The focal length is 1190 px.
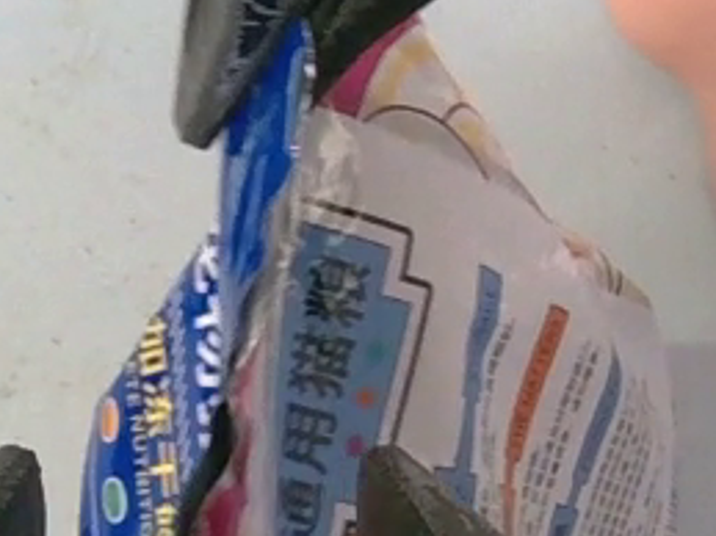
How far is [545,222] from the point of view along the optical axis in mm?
256

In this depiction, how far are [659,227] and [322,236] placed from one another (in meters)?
0.309

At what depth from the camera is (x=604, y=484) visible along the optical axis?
28.1 centimetres

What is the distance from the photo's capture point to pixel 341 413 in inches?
8.29

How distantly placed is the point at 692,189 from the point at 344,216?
12.54 inches

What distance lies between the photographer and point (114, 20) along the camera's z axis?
0.452 meters

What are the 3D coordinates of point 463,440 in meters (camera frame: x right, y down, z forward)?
(0.019, 0.034, 0.234)

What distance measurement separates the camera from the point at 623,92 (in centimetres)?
50.2

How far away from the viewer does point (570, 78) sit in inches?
19.59

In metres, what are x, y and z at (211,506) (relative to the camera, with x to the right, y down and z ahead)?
(-0.020, 0.032, 0.155)

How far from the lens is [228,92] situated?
16.9 centimetres

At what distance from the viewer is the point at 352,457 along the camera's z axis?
212 millimetres

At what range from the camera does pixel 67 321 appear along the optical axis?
0.420 metres

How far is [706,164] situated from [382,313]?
1.051ft

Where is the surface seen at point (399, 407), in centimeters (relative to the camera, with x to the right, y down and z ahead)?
(0.7, 2.6, 22.0)
